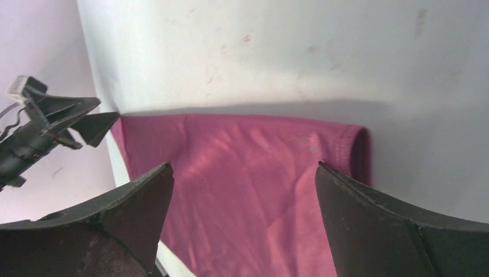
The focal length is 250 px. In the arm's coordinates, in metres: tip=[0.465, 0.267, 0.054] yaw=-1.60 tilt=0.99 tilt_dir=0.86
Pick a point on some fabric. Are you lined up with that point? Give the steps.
Fabric: pixel (243, 229)
Where the gripper would land if it went straight down: (283, 152)
Gap right in the picture ≈ -0.046 m
Gap up in the picture ≈ -0.095 m
Picture right, in the arm's axes = (cos(yaw), sin(yaw)) = (cos(-1.60), sin(-1.60)) = (-0.029, -1.000)
Picture up, in the arm's axes = (-sin(yaw), cos(yaw)) = (1.000, -0.029)
Move = gap right * picture right + gap up * picture up = -0.046 * (-0.029, -1.000) + (-0.095) * (1.000, -0.029) = (-0.094, 0.049) m
Goal = tip + move = (0.465, 0.267) + (-0.094, 0.049) = (0.371, 0.316) m
Distance to move = sqrt((-0.094)^2 + 0.049^2) = 0.106 m
Lined up (within 0.02 m)? 0.106 >= 0.02, so no
